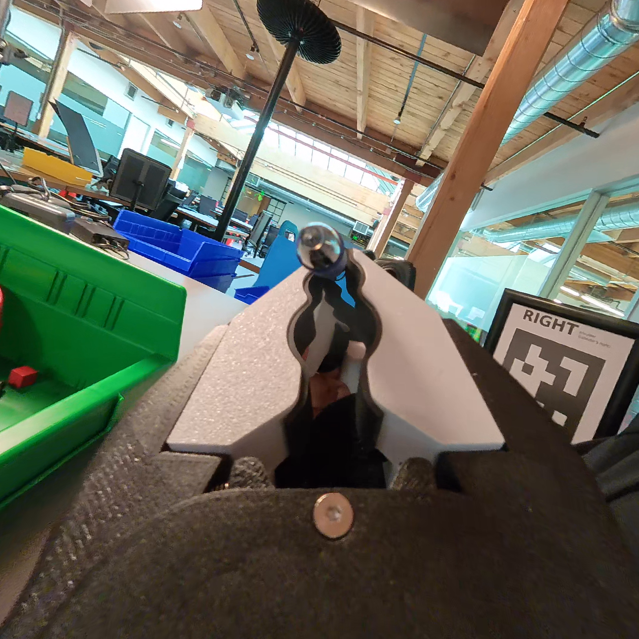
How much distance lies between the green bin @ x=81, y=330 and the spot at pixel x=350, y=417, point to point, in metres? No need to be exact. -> The 3D distance between the green bin @ x=81, y=330 and the spot at pixel x=350, y=417 comes to 0.21 metres.
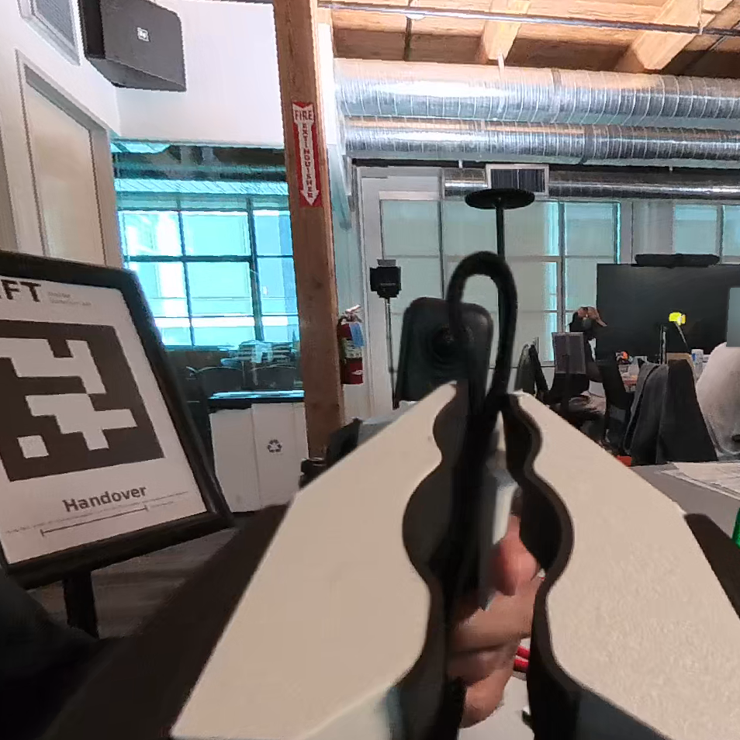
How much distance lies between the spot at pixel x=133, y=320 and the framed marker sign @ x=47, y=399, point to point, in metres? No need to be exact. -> The 3D distance between the spot at pixel x=133, y=320 and the framed marker sign @ x=47, y=399 comes to 0.15 metres.
